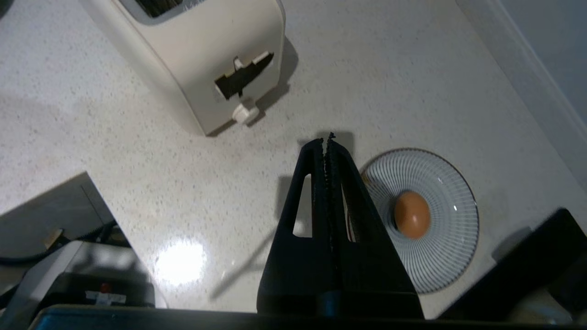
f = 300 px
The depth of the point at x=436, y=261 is 398 millimetres.
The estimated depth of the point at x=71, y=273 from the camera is 842 millimetres.
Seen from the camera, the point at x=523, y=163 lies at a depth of 470 millimetres.
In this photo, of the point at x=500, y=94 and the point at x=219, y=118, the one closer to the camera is the point at x=219, y=118.
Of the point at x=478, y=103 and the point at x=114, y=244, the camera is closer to the point at x=478, y=103.
